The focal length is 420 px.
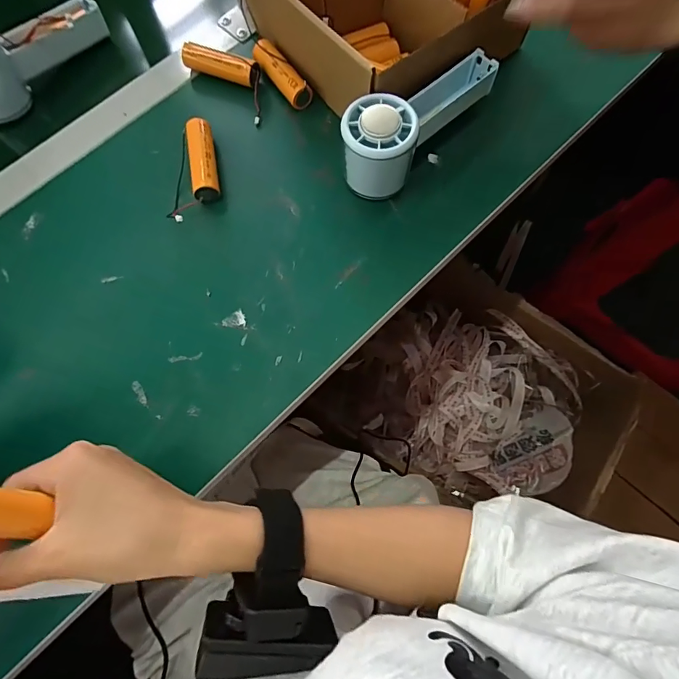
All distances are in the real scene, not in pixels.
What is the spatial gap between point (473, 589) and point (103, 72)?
57.9cm

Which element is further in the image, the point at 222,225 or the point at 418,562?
the point at 222,225

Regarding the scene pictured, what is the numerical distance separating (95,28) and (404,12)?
0.997 ft

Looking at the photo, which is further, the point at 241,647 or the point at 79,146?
the point at 79,146

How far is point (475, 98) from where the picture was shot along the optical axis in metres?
0.363

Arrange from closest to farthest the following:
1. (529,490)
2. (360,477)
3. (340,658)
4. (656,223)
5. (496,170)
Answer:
(340,658), (496,170), (360,477), (529,490), (656,223)

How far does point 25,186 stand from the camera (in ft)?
1.218

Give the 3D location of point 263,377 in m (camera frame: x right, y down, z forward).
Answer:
(-0.057, 0.029, 0.316)

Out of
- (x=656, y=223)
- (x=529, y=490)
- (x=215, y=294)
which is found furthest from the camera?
(x=656, y=223)

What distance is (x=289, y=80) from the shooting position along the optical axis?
1.214 ft

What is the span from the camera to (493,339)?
77.5 cm

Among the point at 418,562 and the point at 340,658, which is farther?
the point at 418,562

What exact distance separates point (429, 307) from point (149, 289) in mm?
680

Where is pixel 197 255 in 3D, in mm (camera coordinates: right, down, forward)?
(-118, -70, 347)

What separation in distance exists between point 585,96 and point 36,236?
1.672ft

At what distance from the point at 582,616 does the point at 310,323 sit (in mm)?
237

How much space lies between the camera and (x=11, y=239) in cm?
35.5

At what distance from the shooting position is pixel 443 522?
0.837 ft

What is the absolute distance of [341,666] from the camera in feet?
0.650

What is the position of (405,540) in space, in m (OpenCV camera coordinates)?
(0.039, 0.119, 0.247)

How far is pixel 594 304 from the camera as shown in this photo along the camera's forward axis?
956mm

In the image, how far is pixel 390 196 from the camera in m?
0.355

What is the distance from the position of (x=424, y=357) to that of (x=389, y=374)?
77mm
